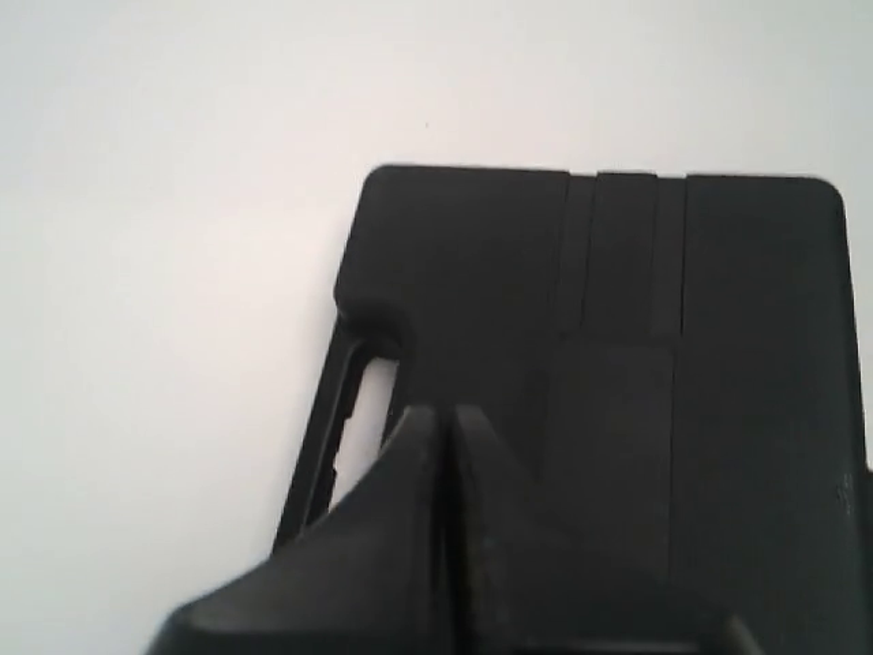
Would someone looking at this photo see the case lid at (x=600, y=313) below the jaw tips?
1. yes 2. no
2.
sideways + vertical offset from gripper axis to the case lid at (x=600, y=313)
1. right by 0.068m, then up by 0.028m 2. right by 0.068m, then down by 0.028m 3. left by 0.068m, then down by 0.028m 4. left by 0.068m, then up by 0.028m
2.
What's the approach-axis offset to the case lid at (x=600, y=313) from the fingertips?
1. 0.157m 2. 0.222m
1.
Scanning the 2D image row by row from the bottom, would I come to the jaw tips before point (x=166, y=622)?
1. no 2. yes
1.
